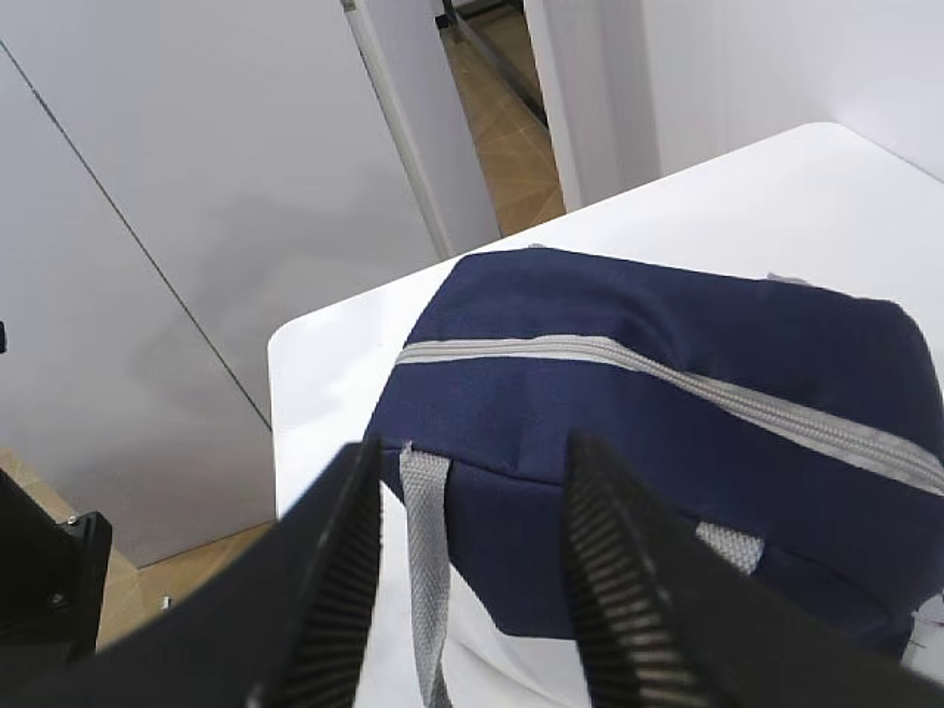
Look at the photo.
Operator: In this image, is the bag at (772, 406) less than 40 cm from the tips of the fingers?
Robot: Yes
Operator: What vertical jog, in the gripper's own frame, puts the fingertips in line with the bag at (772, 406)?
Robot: Down: 6.0 cm
